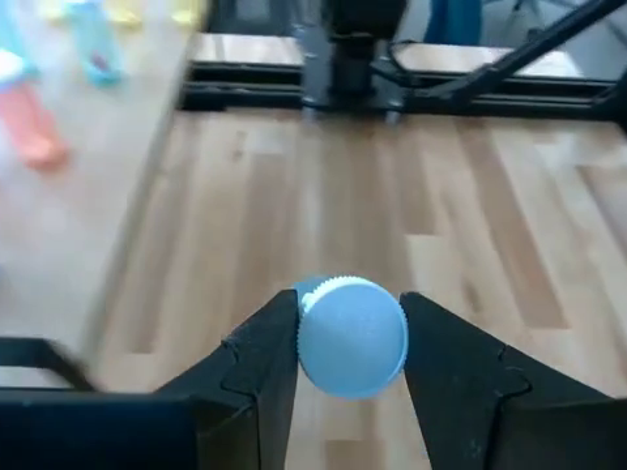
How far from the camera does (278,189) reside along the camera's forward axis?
0.453 meters

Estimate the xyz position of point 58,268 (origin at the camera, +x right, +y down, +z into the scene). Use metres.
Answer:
(-0.129, 0.017, 0.213)

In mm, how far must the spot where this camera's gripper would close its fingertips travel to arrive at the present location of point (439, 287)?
297

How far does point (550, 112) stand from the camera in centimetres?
55.3

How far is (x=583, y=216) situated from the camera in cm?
45.1

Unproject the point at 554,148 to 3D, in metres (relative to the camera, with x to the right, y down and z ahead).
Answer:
(0.300, -0.108, 0.521)

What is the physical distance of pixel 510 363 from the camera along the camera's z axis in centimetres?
6.8

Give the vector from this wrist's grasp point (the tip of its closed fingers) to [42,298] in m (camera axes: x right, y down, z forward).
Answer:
(-0.141, 0.010, 0.093)

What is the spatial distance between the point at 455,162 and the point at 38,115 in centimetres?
41.3

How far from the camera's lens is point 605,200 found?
469 millimetres

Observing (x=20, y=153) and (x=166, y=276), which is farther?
(x=166, y=276)

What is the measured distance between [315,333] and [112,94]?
286 mm

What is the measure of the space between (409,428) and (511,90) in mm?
472

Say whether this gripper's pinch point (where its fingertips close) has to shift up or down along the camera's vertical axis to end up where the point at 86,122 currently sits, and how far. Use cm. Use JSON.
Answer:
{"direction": "up", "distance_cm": 9.6}

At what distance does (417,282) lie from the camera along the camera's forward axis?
1.274 feet

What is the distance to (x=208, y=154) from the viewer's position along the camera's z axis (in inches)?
19.05

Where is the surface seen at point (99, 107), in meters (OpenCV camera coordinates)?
(-0.148, -0.089, 0.294)

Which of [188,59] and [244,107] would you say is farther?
[244,107]

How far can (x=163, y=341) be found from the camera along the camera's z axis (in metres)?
0.342

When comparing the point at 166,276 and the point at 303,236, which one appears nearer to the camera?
the point at 166,276

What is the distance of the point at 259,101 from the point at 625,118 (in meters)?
0.482

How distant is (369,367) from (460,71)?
613 millimetres

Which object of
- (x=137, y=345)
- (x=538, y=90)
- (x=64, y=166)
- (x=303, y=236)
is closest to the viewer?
(x=64, y=166)

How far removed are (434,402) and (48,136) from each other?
0.265 metres

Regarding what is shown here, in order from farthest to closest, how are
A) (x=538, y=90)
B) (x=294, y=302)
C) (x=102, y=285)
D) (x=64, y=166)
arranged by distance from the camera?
(x=538, y=90) > (x=64, y=166) > (x=102, y=285) > (x=294, y=302)

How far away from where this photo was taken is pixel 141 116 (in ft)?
0.954

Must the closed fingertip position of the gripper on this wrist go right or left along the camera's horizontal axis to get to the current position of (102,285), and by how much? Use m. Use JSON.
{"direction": "left", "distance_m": 0.115}
